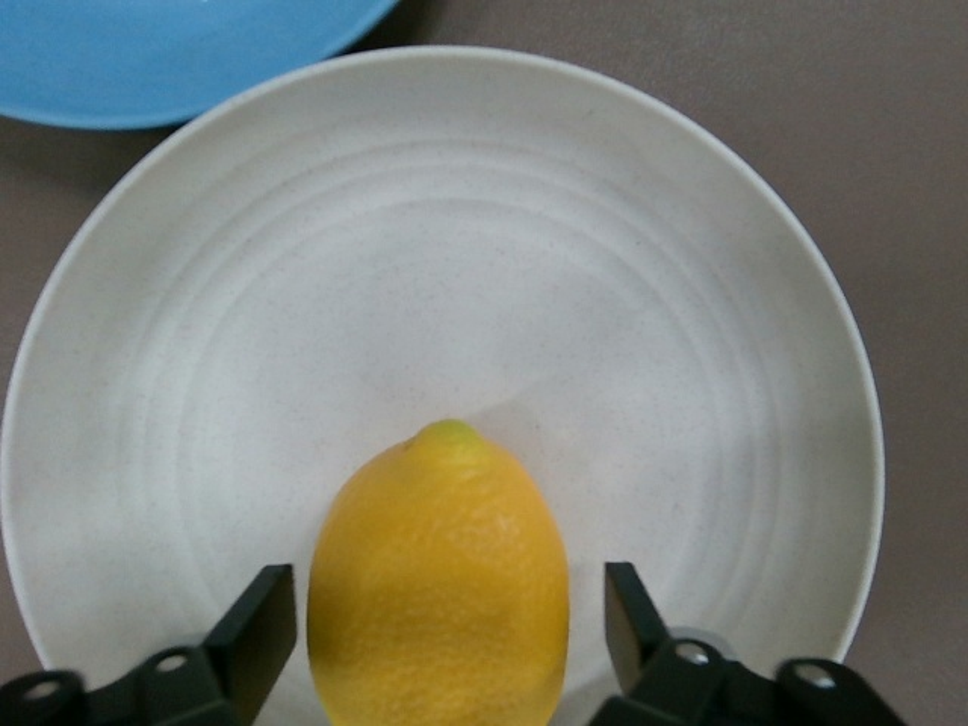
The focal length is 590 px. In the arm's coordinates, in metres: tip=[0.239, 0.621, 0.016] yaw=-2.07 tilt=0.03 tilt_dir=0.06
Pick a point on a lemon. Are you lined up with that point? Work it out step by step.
Lemon: pixel (440, 581)
Spot straight below the gripper: (449, 578)
Gap right in the image ≈ 0.001 m
Gap up in the image ≈ 0.017 m
Image right, in the arm's axes = (cos(yaw), sin(yaw)) = (cos(-2.07), sin(-2.07)) = (-0.479, -0.878)
Image up, in the arm's axes = (-sin(yaw), cos(yaw)) = (0.878, -0.479)
Move = gap right × image right + gap up × image up = 0.001 × (-0.479, -0.878) + 0.017 × (0.878, -0.479) = (0.014, -0.009) m
New position = tip + move = (0.239, 0.621) + (0.014, -0.009) = (0.253, 0.612) m
Distance to move = √(0.014² + (-0.009)²) = 0.017 m
Lined up (within 0.02 m)? 0.017 < 0.02, so yes
